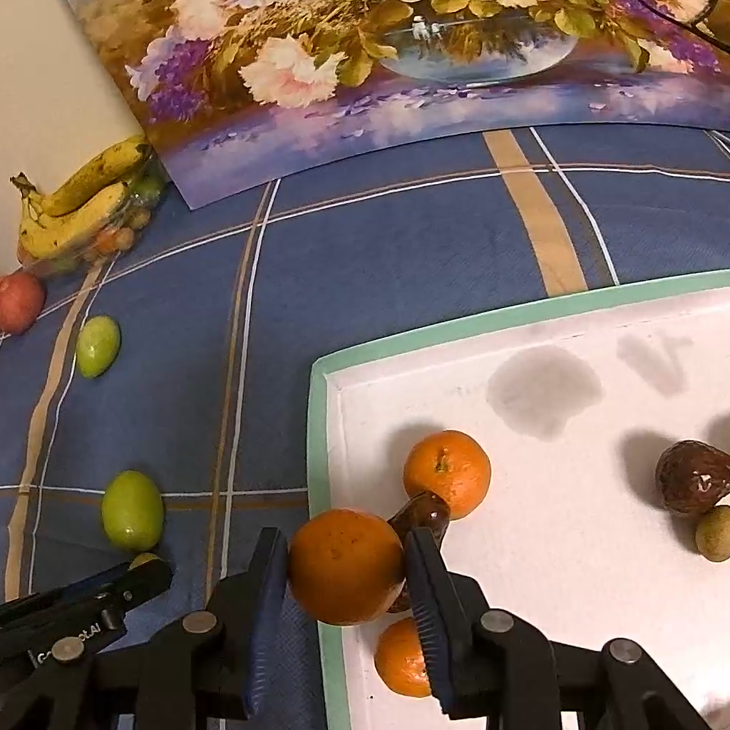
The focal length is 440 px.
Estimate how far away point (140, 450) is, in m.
0.276
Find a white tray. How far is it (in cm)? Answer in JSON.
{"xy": [575, 390], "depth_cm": 19.5}
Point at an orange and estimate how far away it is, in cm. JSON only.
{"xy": [444, 464], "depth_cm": 17.2}
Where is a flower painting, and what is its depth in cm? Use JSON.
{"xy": [258, 58], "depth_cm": 25.6}
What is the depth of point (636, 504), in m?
0.164
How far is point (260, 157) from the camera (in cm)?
33.6
